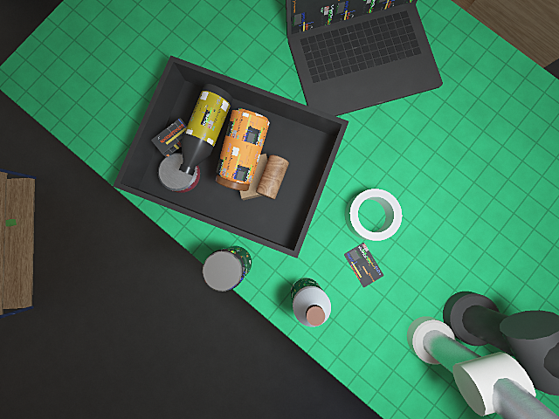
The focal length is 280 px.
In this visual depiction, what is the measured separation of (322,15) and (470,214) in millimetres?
558

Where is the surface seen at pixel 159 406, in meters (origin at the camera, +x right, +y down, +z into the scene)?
(-0.598, 0.980, 1.380)

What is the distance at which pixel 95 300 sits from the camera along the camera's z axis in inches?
56.10

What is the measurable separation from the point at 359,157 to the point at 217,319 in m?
1.146

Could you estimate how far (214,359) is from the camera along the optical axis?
1.398m

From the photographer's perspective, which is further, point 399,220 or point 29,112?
point 29,112

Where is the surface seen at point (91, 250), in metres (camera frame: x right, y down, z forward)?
(-0.982, 0.212, 1.447)

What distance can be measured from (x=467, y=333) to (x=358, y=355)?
0.228 metres

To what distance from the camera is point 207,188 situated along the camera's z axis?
63.3 cm

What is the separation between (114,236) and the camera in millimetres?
1453

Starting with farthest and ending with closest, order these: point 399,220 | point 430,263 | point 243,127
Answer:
point 430,263 → point 399,220 → point 243,127

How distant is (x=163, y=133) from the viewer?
585 mm

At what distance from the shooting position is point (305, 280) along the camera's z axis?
57.6cm

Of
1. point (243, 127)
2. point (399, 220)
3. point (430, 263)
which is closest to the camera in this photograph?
point (243, 127)

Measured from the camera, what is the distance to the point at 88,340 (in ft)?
4.621

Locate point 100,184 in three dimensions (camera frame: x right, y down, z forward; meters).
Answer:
(-0.951, -0.132, 1.476)

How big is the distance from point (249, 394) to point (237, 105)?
54.41 inches

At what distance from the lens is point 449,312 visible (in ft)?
1.919

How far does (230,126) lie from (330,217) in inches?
11.55

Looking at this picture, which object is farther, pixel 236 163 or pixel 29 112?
pixel 29 112

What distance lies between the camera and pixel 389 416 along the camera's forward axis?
59.3 centimetres

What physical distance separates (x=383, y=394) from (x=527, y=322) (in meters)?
0.319
